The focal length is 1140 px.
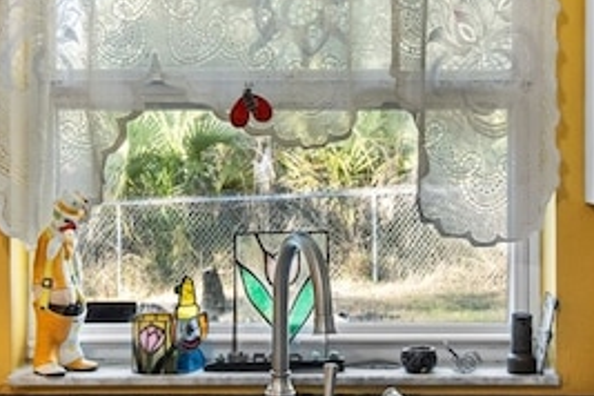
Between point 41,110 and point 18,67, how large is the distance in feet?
0.28

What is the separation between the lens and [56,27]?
209 cm

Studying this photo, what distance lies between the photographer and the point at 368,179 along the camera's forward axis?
7.27 ft

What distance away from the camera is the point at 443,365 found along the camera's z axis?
2194 millimetres

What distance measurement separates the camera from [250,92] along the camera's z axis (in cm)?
209

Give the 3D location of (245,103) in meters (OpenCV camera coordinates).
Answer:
(-0.09, -0.17, 2.08)

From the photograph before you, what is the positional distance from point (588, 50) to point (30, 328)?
118 centimetres

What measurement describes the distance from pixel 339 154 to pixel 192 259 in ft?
1.15

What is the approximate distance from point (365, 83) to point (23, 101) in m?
0.63

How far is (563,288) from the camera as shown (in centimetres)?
213

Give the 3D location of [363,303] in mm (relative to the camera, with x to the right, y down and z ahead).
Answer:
(130, 206, 2245)

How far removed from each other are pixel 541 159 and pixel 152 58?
73cm

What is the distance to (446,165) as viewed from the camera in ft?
6.89

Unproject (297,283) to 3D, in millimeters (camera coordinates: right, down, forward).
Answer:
(0, 160, 2155)

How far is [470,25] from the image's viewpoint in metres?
2.09

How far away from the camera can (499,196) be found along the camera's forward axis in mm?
2111

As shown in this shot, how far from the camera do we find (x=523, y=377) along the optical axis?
6.93ft

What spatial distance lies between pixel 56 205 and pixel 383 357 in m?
0.68
